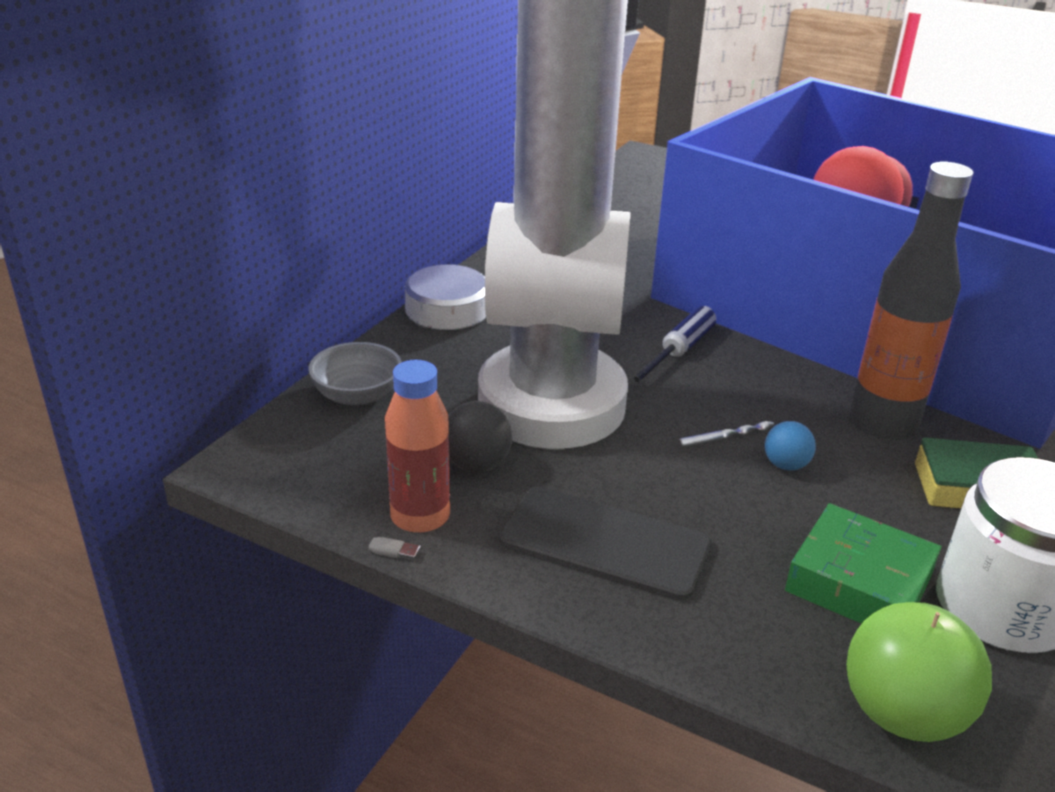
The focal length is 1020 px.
What's farther from the viewpoint: the box at x=860, y=565 or the bottle at x=913, y=314?

The bottle.

In terms of depth, which comes first from the camera: point x=655, y=223 or the bowl at x=354, y=372?

The bowl at x=354, y=372.

What distance is the screwdriver at x=682, y=337 from the camera at?

About 96.2 cm.

How far does the bowl at x=354, y=372 sit from point x=505, y=36?

About 55.2 cm.

What's the camera depth reading for point x=1042, y=597?

About 63.9 cm.

Need depth of point x=986, y=473 from the camera.

About 66.6 cm.

